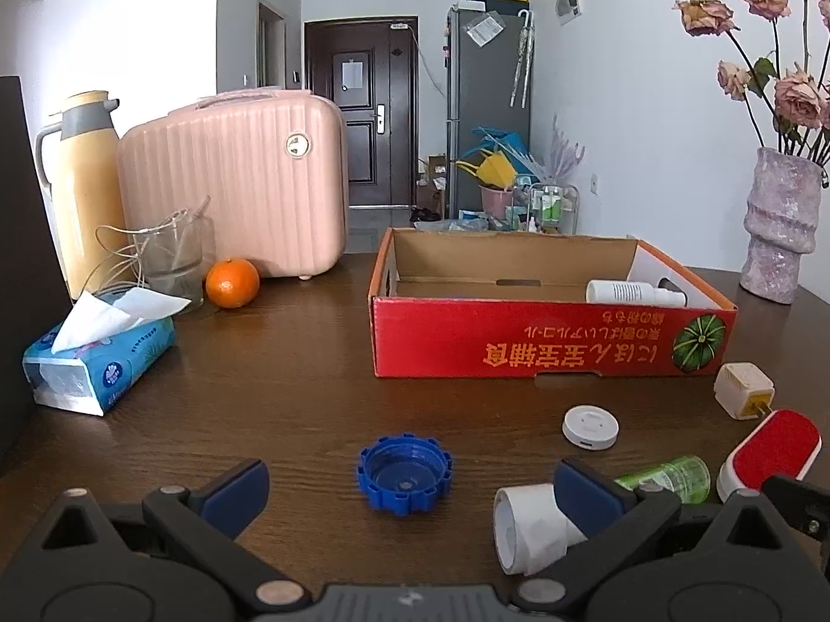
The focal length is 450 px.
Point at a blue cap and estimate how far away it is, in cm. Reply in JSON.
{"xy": [403, 473], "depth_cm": 26.2}
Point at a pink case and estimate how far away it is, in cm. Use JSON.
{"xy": [266, 151], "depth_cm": 47.1}
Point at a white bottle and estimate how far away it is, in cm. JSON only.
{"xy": [603, 292], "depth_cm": 35.9}
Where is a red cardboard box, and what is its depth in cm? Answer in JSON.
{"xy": [493, 302], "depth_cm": 32.8}
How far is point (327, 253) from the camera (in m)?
0.54
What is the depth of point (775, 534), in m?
0.06
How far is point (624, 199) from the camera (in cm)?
152.3
